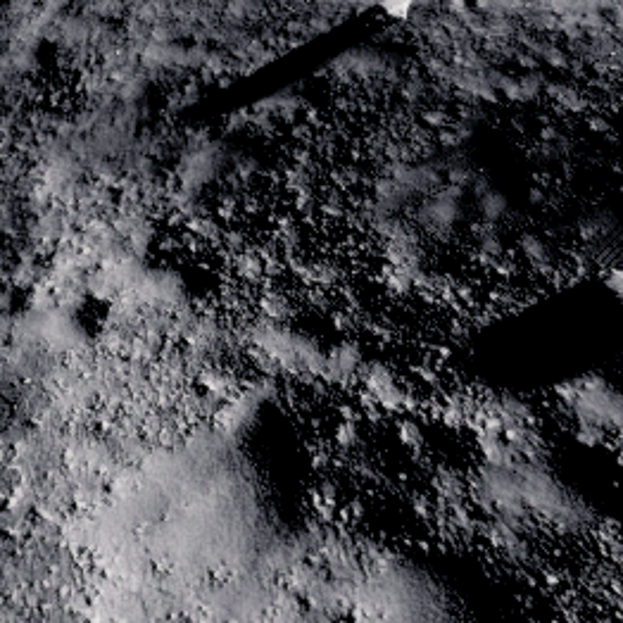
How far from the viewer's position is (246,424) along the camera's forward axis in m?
5.45

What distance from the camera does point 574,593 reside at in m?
4.19

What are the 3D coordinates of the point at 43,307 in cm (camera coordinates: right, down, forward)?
(-242, -2, 672)

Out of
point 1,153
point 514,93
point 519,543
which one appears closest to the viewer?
point 519,543

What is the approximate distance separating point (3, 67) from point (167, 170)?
3908 mm

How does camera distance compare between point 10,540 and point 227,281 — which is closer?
point 10,540

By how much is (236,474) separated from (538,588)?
1.99 m

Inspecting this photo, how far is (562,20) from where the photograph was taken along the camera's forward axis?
9471 mm

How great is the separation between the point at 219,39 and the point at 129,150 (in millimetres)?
2412

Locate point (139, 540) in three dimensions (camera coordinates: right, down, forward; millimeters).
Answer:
(-1106, 1473, 4609)

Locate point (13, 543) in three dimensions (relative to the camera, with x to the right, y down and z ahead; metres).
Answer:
(-1.99, 1.54, 4.66)

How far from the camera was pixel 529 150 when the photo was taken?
314 inches

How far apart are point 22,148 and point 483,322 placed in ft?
19.7

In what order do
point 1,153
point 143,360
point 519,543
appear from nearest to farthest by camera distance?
point 519,543
point 143,360
point 1,153

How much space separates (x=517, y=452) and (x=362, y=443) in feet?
3.23

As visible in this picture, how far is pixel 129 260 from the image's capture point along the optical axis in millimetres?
7251

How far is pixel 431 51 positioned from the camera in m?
9.49

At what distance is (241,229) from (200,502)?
336 cm

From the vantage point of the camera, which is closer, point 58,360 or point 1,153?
point 58,360

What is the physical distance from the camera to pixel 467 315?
6.36 metres

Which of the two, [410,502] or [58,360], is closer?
[410,502]

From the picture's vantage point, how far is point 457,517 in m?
4.74

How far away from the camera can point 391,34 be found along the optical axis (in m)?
9.90
